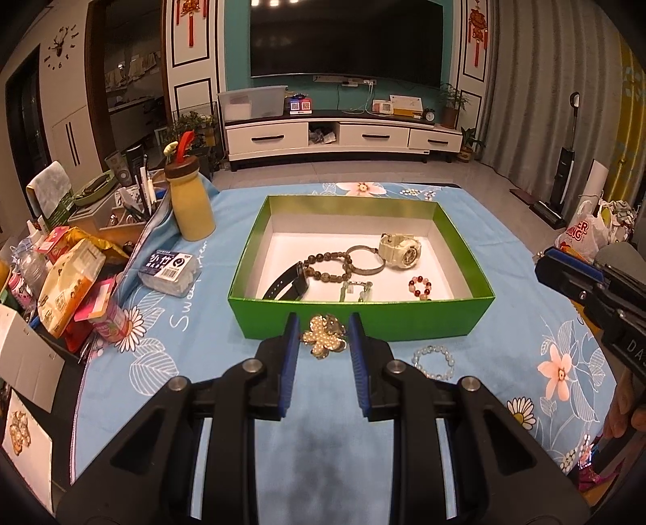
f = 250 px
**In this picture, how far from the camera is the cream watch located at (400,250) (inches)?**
About 13.0 in.

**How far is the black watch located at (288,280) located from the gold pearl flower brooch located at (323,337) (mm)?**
Estimated: 192 mm.

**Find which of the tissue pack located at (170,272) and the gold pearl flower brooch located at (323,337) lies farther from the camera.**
The tissue pack sits farther back.

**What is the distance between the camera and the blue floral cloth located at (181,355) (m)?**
The depth is 0.237 m.

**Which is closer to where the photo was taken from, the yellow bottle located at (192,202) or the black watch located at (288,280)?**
Should be the black watch.

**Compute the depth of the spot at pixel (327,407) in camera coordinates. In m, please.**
It's about 0.207 m away.

